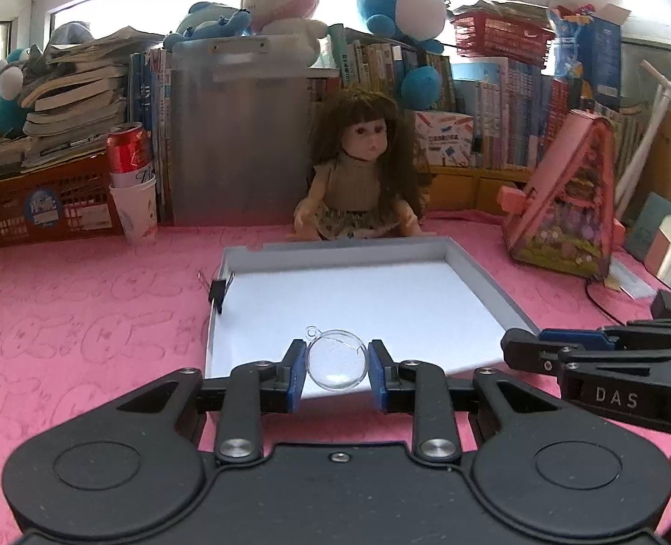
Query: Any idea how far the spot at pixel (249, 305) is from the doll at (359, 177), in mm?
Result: approx 248 mm
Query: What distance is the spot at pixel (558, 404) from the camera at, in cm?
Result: Approximately 6.8 cm.
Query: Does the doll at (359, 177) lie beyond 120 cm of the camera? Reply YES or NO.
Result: NO.
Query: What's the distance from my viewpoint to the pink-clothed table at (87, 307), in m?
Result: 0.332 m from the camera.
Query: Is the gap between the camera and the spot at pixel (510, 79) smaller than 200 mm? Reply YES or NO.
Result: NO.
